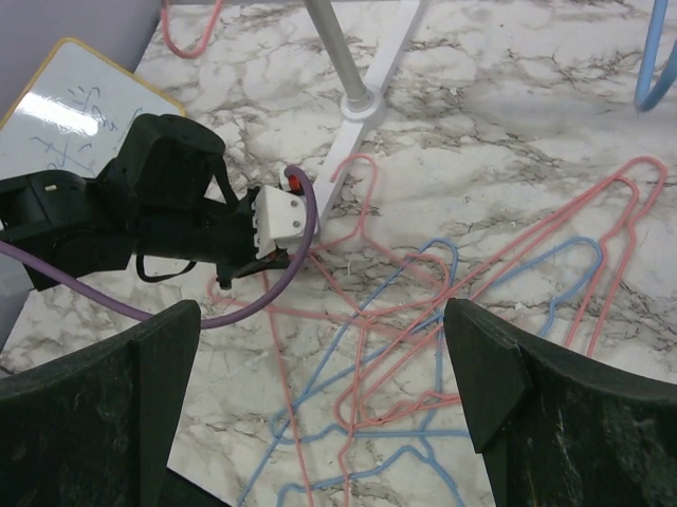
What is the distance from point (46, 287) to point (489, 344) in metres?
0.32

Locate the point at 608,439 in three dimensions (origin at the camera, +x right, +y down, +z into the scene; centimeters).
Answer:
(4.0, 2.8, 6.1)

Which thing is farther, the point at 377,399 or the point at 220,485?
the point at 220,485

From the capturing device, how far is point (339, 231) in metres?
0.52

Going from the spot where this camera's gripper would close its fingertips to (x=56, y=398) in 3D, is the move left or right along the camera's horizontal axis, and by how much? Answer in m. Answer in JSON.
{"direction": "left", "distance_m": 0.043}

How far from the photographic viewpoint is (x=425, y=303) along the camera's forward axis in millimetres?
461

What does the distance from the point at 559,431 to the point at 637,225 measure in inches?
16.87

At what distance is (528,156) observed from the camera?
46.9 cm

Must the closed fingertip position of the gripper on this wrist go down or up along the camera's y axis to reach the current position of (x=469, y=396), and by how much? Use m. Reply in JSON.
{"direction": "down", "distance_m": 0.024}

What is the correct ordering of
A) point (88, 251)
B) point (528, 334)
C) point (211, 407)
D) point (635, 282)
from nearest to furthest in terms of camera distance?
point (528, 334), point (88, 251), point (635, 282), point (211, 407)

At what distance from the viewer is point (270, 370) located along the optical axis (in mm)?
501

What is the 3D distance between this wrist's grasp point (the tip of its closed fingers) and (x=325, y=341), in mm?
349

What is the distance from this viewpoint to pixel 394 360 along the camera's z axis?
455 millimetres

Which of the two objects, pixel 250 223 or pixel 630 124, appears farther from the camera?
pixel 630 124

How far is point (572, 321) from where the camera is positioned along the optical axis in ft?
1.33

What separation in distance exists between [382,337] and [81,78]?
1.925 ft

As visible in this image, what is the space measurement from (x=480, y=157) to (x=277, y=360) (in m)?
0.34

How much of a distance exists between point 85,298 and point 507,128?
0.65 m

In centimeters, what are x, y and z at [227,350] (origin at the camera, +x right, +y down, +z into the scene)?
(-14.3, 12.1, 52.8)

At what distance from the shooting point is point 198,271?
580 mm

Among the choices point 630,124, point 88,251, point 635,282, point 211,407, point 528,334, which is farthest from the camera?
point 211,407

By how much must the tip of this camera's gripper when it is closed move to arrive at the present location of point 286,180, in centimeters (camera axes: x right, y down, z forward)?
(-4.1, -8.5, 21.8)

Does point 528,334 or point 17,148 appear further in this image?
point 17,148

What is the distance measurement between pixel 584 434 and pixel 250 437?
479 millimetres

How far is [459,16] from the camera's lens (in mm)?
557

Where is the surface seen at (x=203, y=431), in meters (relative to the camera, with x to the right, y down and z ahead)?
(-0.168, 0.216, 0.508)

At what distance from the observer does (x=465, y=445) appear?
408 millimetres
